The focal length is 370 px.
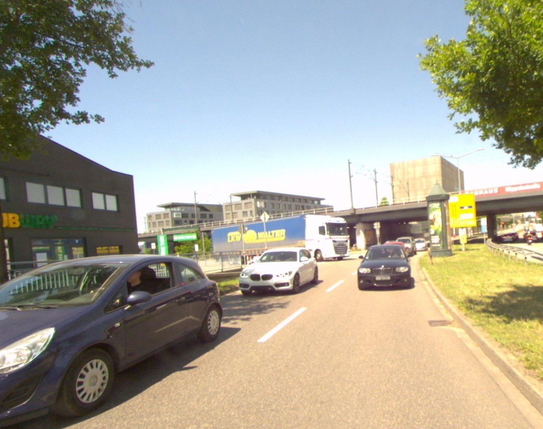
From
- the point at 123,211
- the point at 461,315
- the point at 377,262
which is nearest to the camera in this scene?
the point at 461,315

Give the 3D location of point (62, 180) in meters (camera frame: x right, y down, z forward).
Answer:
(-10.81, -1.70, 24.47)

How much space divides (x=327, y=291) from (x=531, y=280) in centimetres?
700

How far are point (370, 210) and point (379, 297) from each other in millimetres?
49074

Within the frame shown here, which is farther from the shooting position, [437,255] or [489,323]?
[437,255]

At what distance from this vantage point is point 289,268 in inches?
456

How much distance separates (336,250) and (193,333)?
24.4 metres

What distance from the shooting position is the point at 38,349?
372cm

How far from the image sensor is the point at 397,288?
1173cm

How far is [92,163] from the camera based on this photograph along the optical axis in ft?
88.0

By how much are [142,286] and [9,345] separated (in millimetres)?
1872

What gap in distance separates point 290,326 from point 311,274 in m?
6.00

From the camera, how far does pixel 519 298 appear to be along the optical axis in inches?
301

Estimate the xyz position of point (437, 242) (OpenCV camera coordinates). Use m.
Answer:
(11.50, 1.86, 23.36)

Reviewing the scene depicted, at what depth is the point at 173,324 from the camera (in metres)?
5.22

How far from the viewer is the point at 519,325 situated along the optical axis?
206 inches

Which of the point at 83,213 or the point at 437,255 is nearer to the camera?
the point at 437,255

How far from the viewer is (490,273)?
43.7 ft

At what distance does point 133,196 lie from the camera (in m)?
30.4

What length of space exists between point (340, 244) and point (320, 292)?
1777 centimetres

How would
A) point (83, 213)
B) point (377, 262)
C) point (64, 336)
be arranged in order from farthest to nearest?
1. point (83, 213)
2. point (377, 262)
3. point (64, 336)

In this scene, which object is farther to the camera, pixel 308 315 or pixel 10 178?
pixel 10 178

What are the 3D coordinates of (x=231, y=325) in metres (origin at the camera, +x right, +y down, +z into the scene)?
(-0.75, 2.38, 8.17)
